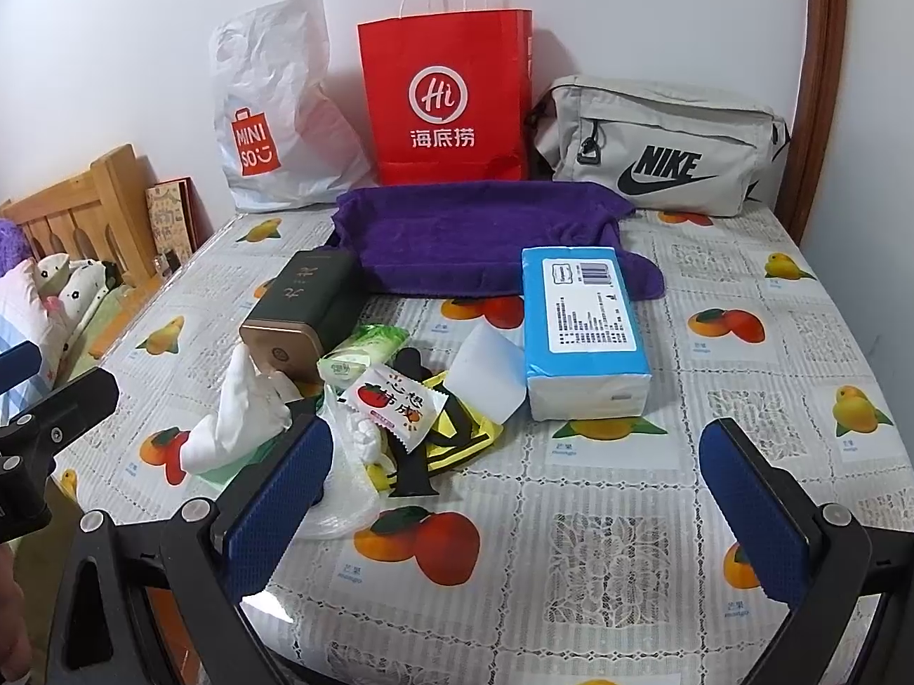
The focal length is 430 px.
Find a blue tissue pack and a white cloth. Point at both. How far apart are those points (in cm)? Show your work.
Blue tissue pack: at (583, 348), depth ≈ 30.3 cm
White cloth: at (252, 414), depth ≈ 27.2 cm
Difference across the image ≈ 25.1 cm
Depth difference = 30.3 − 27.2 = 3.1 cm
Straight-line distance = √(difference across the image² + depth difference²) = √(25.1² + 3.1²) = 25.3 cm
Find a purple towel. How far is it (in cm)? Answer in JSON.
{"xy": [420, 240], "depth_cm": 52.5}
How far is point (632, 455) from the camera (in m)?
0.291
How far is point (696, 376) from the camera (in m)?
0.349
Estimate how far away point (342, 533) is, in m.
0.240
